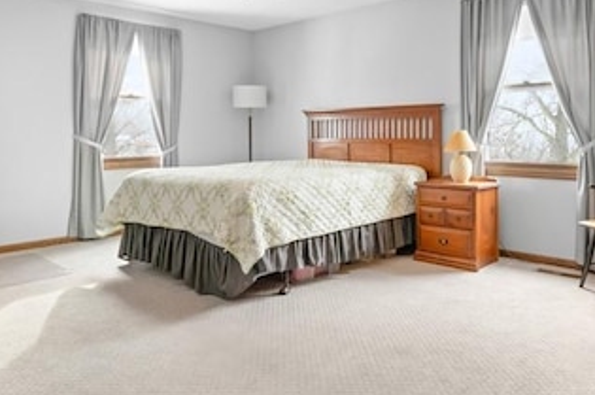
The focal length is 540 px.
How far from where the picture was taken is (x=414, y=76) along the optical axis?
5.19m

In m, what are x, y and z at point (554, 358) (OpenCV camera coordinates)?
(1.25, 0.77, 2.59)

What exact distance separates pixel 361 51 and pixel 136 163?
275cm

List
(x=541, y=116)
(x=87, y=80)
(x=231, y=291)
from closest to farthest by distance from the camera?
(x=231, y=291) < (x=541, y=116) < (x=87, y=80)

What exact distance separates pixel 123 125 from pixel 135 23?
1107mm

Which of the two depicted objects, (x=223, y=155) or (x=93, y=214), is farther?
(x=223, y=155)

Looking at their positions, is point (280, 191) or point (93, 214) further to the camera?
point (93, 214)

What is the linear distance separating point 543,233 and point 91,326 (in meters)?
3.45

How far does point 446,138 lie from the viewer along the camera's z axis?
496 cm

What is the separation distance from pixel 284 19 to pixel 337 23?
73 cm

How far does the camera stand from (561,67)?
4.09 metres

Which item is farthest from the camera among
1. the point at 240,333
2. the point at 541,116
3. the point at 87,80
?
the point at 87,80

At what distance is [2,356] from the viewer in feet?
9.48

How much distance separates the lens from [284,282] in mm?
3873

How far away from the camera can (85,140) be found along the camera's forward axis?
18.4 feet

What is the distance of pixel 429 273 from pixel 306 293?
108cm

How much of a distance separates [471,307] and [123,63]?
4.30m

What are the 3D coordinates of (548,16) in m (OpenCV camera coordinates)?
(2.05, -1.48, 4.12)

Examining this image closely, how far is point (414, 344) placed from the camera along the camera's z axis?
2.82 meters

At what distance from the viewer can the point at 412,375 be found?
97.3 inches

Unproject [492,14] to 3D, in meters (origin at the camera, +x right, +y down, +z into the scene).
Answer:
(1.72, -1.61, 4.48)

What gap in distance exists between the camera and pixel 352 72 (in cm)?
579

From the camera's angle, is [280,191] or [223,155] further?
[223,155]
